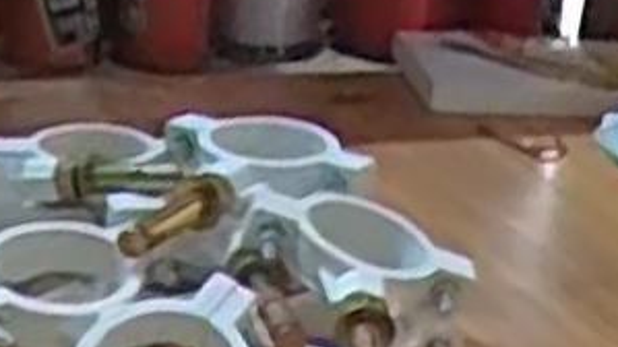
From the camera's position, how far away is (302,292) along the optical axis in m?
0.555

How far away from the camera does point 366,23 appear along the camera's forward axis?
3.144 ft

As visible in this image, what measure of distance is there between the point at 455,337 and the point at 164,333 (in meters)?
0.121

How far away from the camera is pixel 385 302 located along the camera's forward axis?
520mm

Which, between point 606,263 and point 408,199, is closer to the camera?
point 606,263

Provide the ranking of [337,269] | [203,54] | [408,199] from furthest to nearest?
[203,54], [408,199], [337,269]

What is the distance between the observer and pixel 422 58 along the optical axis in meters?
0.866

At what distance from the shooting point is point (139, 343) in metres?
0.497

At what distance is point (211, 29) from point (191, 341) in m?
0.432

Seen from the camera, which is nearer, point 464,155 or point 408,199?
point 408,199

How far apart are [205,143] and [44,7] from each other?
0.245 meters

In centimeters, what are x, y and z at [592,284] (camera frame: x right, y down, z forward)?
(12.4, 4.9, 63.8)

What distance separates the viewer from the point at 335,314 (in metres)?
0.520

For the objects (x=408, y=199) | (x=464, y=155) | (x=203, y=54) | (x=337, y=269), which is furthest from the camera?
(x=203, y=54)

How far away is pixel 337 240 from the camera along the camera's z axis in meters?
0.560

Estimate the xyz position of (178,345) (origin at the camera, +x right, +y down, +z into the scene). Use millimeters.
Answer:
(-44, 58, 504)

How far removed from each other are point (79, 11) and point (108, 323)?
14.29 inches

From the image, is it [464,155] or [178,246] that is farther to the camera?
[464,155]

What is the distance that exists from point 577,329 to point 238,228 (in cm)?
14.8

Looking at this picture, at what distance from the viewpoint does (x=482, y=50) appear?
85.1 centimetres

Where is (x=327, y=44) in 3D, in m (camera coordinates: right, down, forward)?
(0.012, -0.084, 0.954)

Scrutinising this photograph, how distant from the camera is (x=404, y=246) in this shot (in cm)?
56.2

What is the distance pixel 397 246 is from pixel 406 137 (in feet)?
0.801
